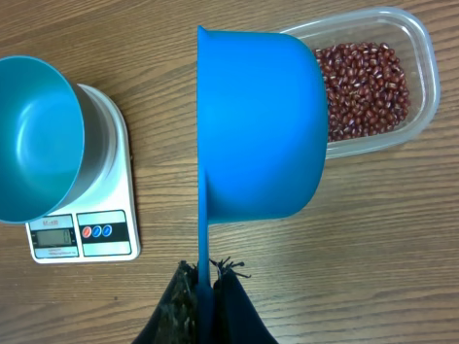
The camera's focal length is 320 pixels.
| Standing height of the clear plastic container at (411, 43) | 7.4 cm. |
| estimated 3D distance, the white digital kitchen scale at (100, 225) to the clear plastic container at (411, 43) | 36.9 cm. |
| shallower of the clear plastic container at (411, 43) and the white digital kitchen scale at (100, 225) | The clear plastic container. |
